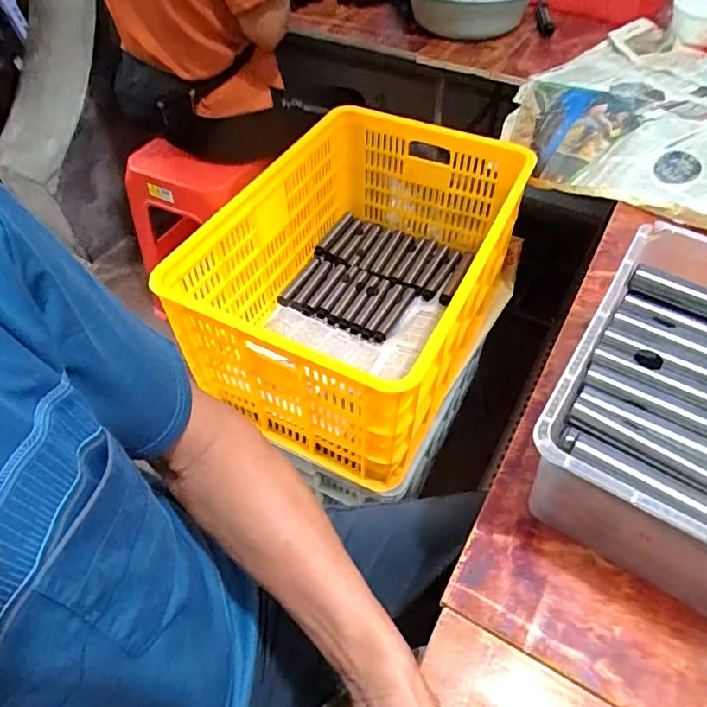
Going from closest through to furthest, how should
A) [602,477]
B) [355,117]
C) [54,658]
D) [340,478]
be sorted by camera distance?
[54,658] < [602,477] < [340,478] < [355,117]

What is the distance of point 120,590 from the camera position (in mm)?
277

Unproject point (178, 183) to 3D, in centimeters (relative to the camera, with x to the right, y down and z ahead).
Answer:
(-39.3, -38.1, 116.1)

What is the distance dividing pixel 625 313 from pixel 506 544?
0.25 metres

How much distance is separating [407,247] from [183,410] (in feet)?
3.00

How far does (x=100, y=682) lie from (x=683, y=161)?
0.95 m

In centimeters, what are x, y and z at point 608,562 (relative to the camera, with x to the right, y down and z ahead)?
(21.9, 17.9, 44.5)

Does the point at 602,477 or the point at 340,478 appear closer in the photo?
the point at 602,477

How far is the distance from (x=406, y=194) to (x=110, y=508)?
3.311 feet

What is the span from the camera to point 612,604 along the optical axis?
0.42 m

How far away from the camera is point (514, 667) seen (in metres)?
0.40

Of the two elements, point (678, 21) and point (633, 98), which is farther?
point (678, 21)

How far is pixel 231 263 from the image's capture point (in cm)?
89.3

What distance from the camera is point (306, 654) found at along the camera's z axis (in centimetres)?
54.7

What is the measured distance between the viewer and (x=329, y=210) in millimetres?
1170

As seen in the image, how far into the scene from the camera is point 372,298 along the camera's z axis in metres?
1.07

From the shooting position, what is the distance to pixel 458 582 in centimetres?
43.7

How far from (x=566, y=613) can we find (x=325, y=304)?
76.2 cm

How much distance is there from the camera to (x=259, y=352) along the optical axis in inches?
28.48

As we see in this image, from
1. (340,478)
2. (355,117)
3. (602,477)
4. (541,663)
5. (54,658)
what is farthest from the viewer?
(355,117)

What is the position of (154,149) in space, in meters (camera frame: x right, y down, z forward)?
(-0.455, -0.467, 1.182)

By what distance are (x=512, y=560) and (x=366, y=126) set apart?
2.936ft

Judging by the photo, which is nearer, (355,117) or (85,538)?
(85,538)
